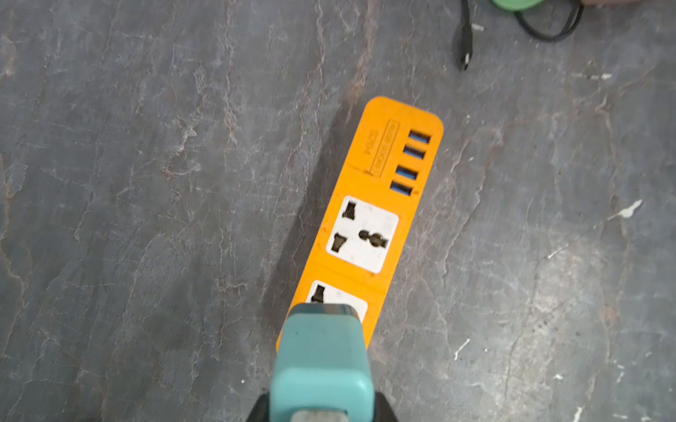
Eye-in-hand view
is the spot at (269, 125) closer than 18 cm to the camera no
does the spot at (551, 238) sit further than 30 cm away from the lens no
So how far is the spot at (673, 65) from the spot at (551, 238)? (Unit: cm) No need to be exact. 14
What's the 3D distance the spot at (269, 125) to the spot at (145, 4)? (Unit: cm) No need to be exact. 14
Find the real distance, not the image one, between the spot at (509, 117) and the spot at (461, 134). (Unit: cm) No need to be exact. 3
